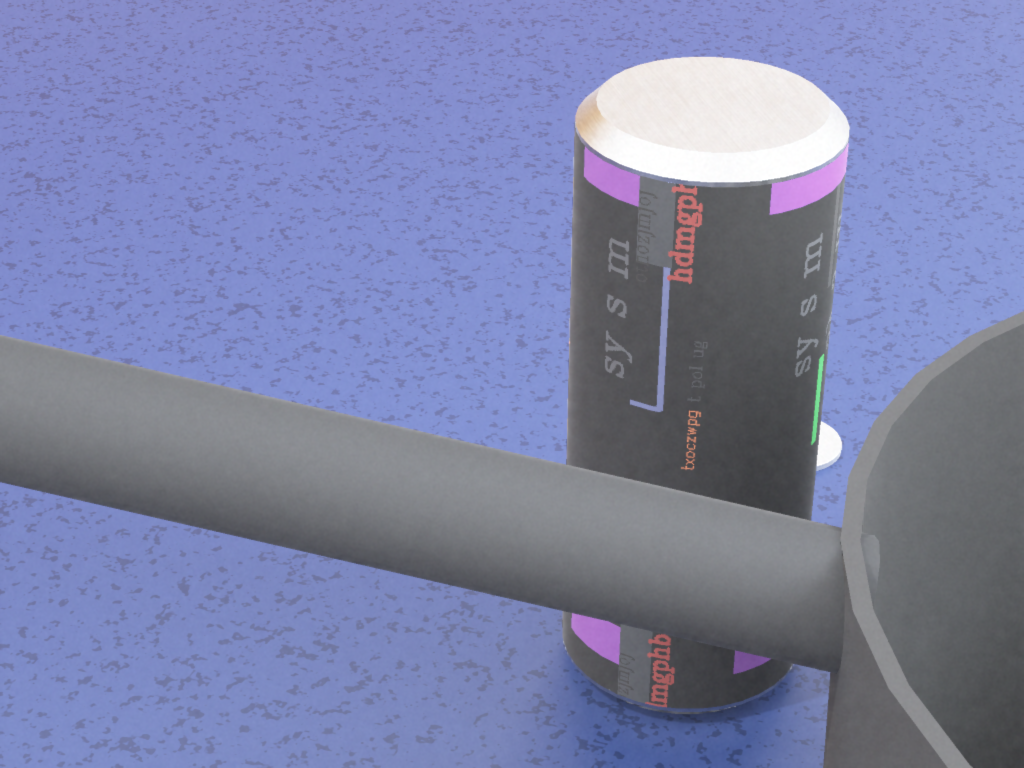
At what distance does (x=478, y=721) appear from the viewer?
460 mm

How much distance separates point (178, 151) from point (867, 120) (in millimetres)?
232

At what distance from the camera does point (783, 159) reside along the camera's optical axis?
1.294ft

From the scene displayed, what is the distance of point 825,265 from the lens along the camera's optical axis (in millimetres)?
414

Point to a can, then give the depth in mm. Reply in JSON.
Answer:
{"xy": [700, 322], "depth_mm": 407}

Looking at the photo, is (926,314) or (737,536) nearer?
(737,536)

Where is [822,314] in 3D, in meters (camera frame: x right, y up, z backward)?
(0.061, 0.014, -0.421)

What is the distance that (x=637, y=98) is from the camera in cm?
41.3

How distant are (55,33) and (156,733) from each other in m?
0.398

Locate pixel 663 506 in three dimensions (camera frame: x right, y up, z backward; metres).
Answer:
(0.023, -0.018, -0.321)

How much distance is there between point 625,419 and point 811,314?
0.138 feet

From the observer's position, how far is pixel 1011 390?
1.260 ft

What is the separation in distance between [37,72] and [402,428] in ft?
1.538

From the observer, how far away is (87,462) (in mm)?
317

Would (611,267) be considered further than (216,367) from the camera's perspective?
No

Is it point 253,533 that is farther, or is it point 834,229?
point 834,229

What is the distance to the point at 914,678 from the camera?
0.399 metres

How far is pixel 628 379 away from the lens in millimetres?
419
